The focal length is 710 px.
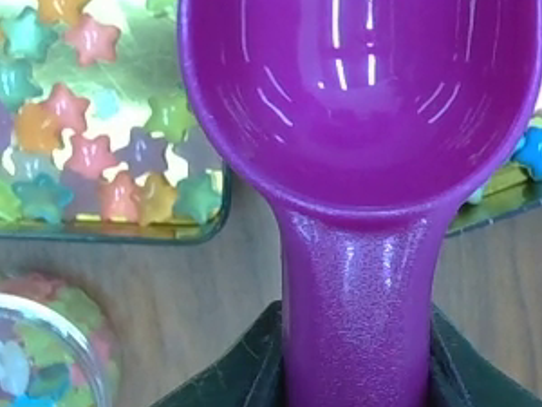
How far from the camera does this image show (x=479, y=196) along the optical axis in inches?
11.93

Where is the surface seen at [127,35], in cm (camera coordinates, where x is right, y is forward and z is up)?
(-5.6, 29.4, 6.7)

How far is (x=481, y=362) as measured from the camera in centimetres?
10.3

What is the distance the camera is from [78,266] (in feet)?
1.020

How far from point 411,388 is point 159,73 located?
0.218 m

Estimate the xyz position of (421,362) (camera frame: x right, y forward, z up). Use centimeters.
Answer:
(2.2, 10.1, -2.3)

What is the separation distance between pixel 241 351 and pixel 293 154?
3.3 cm

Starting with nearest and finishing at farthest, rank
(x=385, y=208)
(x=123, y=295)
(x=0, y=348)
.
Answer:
(x=385, y=208), (x=0, y=348), (x=123, y=295)

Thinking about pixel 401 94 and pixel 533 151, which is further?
pixel 533 151

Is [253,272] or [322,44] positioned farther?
[253,272]

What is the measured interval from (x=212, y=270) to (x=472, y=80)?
0.219 meters

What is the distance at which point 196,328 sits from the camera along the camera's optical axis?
317mm

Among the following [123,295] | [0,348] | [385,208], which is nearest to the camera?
[385,208]

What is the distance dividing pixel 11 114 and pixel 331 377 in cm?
22.9

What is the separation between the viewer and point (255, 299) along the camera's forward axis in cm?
31.7

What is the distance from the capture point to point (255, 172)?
4.04 inches

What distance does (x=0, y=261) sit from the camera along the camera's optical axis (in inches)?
12.17

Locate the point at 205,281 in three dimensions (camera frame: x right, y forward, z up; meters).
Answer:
(-0.028, 0.315, -0.034)

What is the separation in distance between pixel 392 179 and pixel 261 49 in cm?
3.0

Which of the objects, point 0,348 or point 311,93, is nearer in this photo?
point 311,93

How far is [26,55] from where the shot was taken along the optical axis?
293 millimetres

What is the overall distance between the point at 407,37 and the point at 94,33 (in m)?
0.205

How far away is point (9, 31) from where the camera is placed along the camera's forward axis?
0.291 meters
